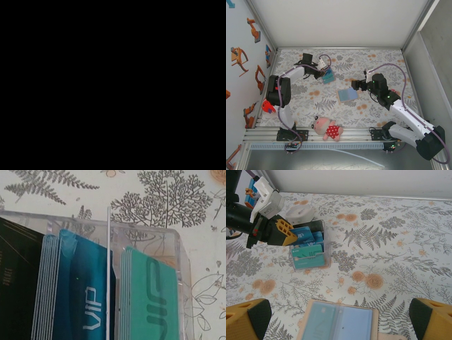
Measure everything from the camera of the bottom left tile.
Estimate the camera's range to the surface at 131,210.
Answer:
20.3 centimeters.
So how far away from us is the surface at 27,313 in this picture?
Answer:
12.3 centimeters.
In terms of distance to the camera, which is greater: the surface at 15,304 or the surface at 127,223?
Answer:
The surface at 127,223.
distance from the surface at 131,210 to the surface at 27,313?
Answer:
11.3 centimeters.
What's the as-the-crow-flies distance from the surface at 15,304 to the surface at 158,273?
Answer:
7.8 centimeters.
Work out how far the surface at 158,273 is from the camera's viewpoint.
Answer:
15.4 centimeters.
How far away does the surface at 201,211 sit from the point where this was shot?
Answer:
20.4 centimeters.
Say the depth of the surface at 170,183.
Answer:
21.1 centimeters.
